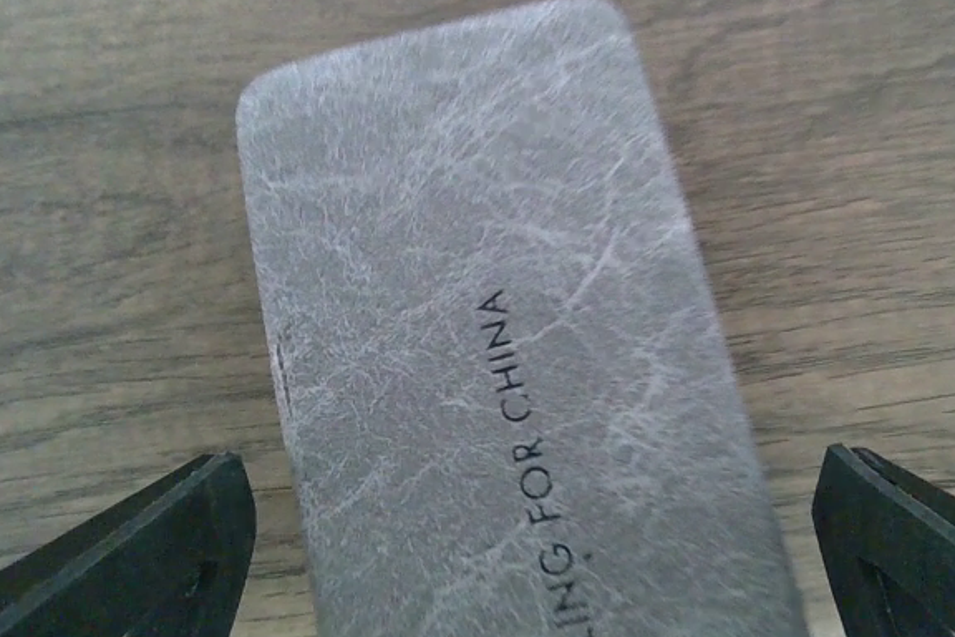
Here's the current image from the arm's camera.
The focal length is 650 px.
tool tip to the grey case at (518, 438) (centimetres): 1.0
